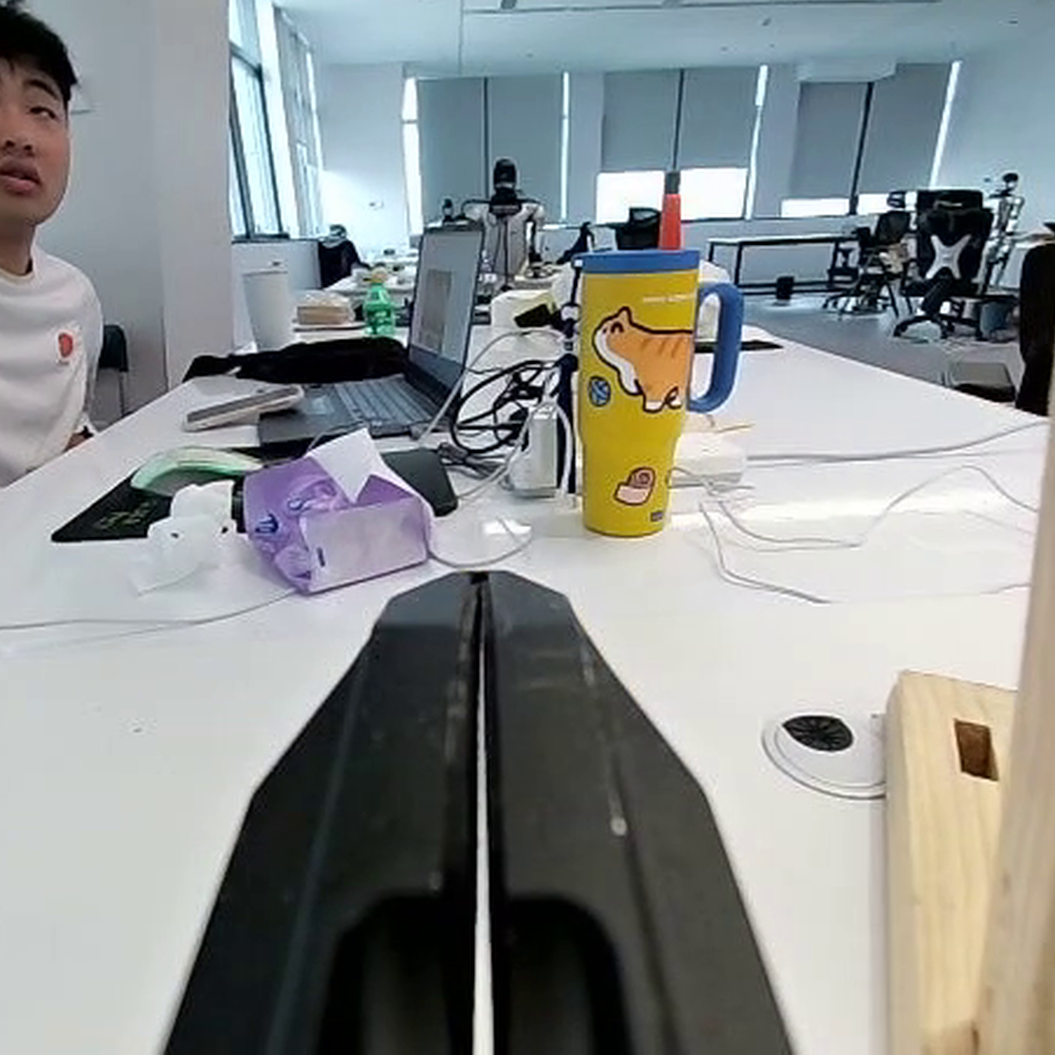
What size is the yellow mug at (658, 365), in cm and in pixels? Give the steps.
Actual size ≈ 20.5 cm
Endpoints: (652, 531), (663, 250)
Size in pixels = √((663 − 652)² + (531 − 250)²) = 281 px
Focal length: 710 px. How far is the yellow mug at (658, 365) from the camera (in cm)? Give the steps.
Distance = focal length × actual size ÷ size in pixels = 710 × 20.5 ÷ 281 = 51.8 cm
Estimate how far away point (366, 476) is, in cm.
50.4
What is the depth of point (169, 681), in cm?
39.8
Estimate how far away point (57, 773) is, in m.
0.331
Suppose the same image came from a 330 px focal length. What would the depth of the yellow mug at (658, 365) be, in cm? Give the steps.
Distance = focal length × actual size ÷ size in pixels = 330 × 20.5 ÷ 281 = 24.1 cm
